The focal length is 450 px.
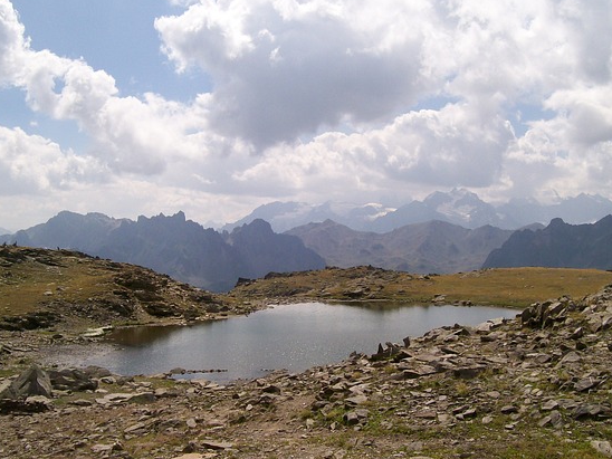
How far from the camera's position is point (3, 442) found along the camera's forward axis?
23.8m

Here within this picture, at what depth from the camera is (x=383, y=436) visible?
20.0 meters

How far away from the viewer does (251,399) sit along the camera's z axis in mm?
29789

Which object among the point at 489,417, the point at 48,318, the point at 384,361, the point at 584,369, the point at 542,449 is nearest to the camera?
the point at 542,449

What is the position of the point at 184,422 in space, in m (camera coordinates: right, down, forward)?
(-6.79, 10.85, 25.66)

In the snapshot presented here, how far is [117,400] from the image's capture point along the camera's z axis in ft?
111

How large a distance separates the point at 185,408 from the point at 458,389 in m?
17.8

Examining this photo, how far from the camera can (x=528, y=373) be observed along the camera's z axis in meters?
24.7

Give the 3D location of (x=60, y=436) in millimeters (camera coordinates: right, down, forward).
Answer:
(-13196, 11135, 24699)

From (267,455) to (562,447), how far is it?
11.4 metres

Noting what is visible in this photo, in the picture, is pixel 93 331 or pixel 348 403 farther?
pixel 93 331

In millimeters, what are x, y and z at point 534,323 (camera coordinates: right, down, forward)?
(19258, 7920, 38199)

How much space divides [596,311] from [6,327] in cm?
7605

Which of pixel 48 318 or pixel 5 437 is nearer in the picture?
pixel 5 437

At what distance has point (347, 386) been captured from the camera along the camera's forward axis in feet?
91.1

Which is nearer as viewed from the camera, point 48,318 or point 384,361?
point 384,361

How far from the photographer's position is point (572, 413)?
1890 cm

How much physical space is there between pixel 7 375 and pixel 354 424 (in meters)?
33.7

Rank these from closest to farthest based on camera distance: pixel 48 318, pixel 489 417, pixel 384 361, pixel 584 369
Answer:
1. pixel 489 417
2. pixel 584 369
3. pixel 384 361
4. pixel 48 318

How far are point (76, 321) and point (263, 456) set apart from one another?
2860 inches

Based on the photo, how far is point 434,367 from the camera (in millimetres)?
28050

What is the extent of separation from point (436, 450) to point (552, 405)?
6.05 metres

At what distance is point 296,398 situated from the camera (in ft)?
95.0
